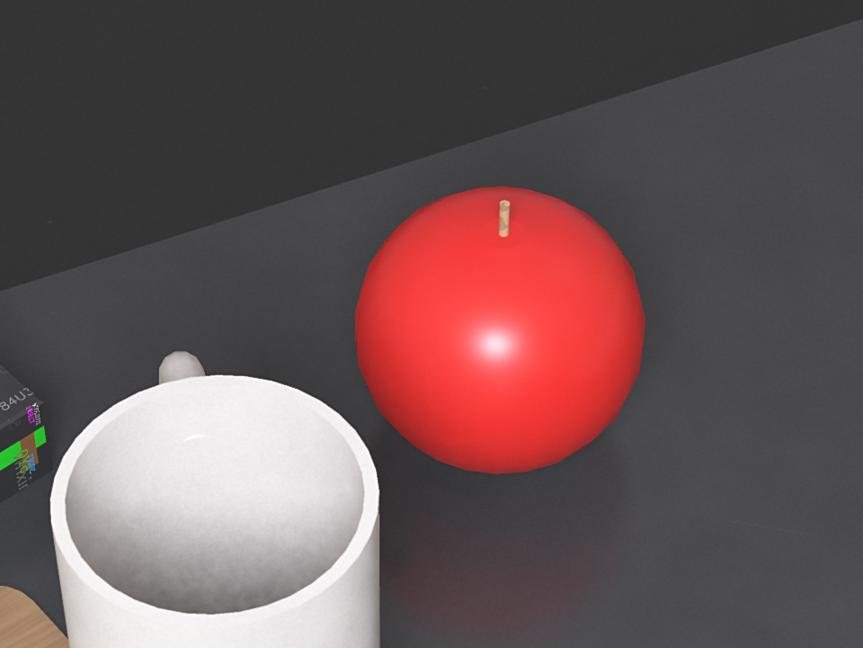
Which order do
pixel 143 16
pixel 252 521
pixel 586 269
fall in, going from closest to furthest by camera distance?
pixel 252 521 < pixel 586 269 < pixel 143 16

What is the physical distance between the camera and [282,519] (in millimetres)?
608

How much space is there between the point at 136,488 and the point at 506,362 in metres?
0.106

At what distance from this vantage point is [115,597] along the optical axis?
21.18 inches

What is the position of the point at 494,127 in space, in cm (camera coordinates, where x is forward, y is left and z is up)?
(187.9, -4.5, 14.0)

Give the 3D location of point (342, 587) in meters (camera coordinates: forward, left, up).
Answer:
(0.546, 0.018, -0.055)

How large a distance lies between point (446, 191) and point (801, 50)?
129 millimetres

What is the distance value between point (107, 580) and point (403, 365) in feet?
0.331

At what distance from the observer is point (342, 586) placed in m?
0.545

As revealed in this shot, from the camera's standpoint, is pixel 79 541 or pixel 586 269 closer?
pixel 79 541

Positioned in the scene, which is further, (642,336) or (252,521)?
(642,336)

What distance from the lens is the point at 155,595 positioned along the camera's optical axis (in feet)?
2.042

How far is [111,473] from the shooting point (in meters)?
0.582

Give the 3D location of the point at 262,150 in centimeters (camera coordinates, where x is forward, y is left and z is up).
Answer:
(186.0, 11.9, 12.2)

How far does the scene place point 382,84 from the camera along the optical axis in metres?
1.911

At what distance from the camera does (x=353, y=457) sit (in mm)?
567

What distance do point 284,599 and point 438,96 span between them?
1382 millimetres

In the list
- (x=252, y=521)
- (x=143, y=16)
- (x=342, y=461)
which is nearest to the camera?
(x=342, y=461)

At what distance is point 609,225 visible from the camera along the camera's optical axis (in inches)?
30.11

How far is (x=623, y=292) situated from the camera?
66.8 centimetres

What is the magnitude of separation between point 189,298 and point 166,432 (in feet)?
0.525

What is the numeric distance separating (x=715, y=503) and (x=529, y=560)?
0.053 meters

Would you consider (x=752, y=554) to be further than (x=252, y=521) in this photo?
Yes
